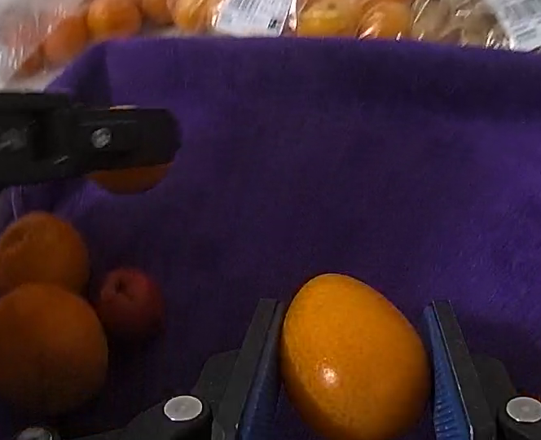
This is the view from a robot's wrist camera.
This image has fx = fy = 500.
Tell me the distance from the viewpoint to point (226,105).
About 23.3 centimeters.
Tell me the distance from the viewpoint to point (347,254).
About 16.8 centimeters.
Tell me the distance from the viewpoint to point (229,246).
About 18.2 centimeters.
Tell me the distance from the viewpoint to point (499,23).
About 20.7 centimeters.
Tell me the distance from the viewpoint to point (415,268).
About 15.8 centimeters.
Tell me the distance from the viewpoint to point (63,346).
About 13.1 centimeters.
